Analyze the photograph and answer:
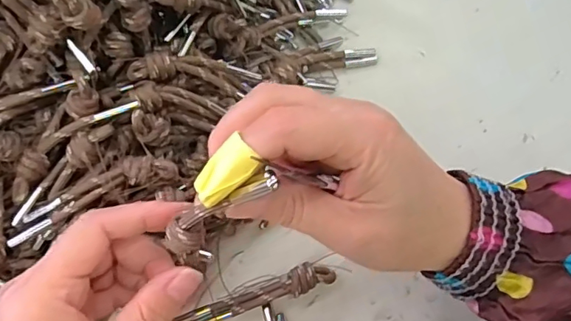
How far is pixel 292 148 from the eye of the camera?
0.193 m

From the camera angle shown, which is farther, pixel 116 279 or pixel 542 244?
pixel 116 279

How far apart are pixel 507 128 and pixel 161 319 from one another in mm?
253

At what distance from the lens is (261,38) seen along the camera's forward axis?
0.361 meters

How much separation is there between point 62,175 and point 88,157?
0.85 inches

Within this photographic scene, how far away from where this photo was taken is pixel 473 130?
348 mm

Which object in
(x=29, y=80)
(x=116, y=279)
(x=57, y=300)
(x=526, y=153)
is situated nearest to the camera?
(x=57, y=300)

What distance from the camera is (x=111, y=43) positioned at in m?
0.306

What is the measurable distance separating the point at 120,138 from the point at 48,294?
103mm

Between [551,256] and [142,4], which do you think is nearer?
[551,256]

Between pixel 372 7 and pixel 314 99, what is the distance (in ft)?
0.686

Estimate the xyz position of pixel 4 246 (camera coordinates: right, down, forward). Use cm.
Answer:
(-14.3, 4.4, 27.8)

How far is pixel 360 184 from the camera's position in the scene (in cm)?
20.6

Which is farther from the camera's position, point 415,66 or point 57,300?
point 415,66

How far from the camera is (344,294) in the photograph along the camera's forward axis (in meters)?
0.306

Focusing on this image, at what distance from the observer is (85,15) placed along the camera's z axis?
270 mm

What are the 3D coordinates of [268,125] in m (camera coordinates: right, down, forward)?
(-0.006, -0.013, 0.191)

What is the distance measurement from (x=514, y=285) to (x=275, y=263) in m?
0.134

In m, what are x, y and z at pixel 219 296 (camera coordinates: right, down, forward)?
(-0.037, 0.077, 0.304)

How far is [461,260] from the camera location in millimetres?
224

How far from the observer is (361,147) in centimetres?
19.9

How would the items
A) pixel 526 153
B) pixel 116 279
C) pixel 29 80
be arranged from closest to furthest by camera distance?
pixel 116 279, pixel 29 80, pixel 526 153

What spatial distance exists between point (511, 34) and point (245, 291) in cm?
26.7
